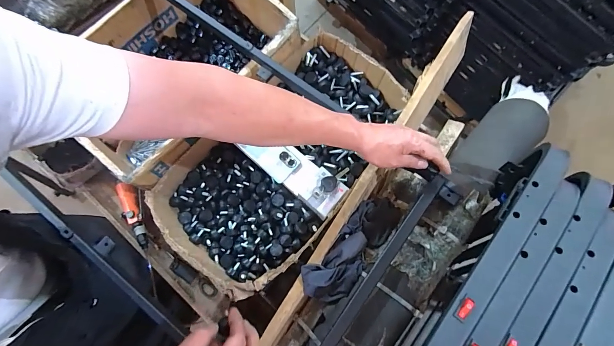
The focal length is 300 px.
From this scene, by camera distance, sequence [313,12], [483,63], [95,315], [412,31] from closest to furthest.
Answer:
[95,315]
[483,63]
[412,31]
[313,12]

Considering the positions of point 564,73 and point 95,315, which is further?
point 564,73

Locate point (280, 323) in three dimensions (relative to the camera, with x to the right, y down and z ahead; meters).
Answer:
(-0.047, 0.266, 0.533)

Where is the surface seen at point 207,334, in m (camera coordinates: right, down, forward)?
(-0.131, 0.213, 0.397)

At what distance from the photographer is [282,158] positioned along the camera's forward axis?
2.308 feet

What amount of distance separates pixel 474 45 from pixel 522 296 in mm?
1091

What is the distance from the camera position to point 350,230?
1.867 feet

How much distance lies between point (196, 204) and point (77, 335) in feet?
1.083

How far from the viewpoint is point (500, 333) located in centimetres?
34.0

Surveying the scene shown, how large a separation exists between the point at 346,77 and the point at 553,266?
0.580 m

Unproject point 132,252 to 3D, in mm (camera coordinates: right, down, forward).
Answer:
(-420, 191, 727)

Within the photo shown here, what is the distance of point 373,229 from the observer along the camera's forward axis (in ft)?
1.862

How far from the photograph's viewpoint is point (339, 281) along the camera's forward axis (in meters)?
0.547

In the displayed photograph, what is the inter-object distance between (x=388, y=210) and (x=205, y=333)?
38.0 cm

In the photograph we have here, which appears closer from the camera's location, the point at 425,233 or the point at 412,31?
the point at 425,233

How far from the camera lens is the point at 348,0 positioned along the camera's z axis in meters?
1.569

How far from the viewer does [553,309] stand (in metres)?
0.350

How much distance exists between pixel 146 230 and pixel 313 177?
0.448m

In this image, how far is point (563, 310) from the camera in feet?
1.141

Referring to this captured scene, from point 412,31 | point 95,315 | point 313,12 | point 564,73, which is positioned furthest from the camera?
point 313,12

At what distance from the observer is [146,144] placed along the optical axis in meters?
0.761

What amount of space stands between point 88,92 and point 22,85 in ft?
0.143

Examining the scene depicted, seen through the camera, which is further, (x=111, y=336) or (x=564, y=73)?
(x=564, y=73)
